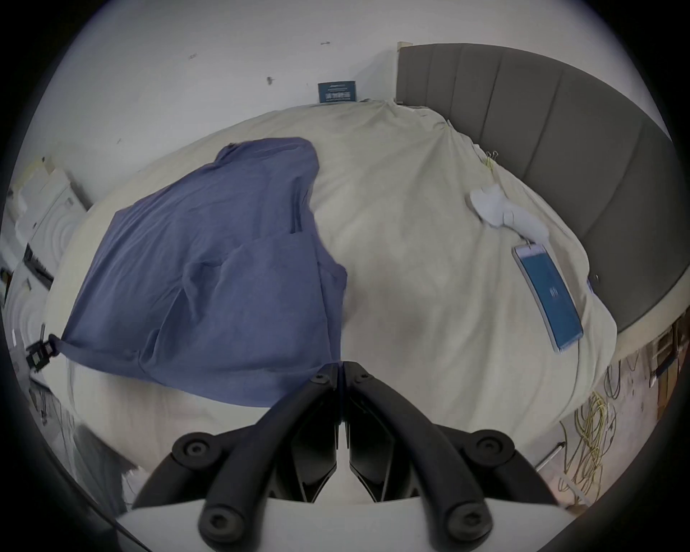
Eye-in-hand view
Operator: What distance separates the spot at pixel x=324, y=136 from the spot at pixel x=336, y=167 in centimetres? No need to be exact. Answer in JSON.
Robot: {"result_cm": 18}
Operator: Who is nearer to the camera, the spot at pixel x=211, y=363 or the spot at pixel x=227, y=269? Answer in JSON.
Robot: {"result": "spot at pixel x=211, y=363"}
Operator: how much farther is the spot at pixel x=336, y=167 compared to the spot at pixel x=221, y=281
Answer in centimetres. No need to be exact. Answer in JSON.
Robot: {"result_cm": 11}
Operator: What depth does the camera see the spot at pixel x=324, y=136 at in centimetres? No need to be exact. Answer in JSON.
Robot: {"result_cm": 41}
Operator: How far does the camera sit from the spot at pixel x=399, y=250 in centimetres? No need to be exact. Answer in JSON.
Robot: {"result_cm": 22}
Operator: How far is the spot at pixel x=440, y=235 from me, looking through this camera in centimetres? No need to be exact. Answer in JSON.
Robot: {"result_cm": 23}
Operator: Quick check: how far is the spot at pixel x=221, y=281 from the spot at pixel x=399, y=250 in centimetres? No need to be exact. Answer in JSON.
Robot: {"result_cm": 21}
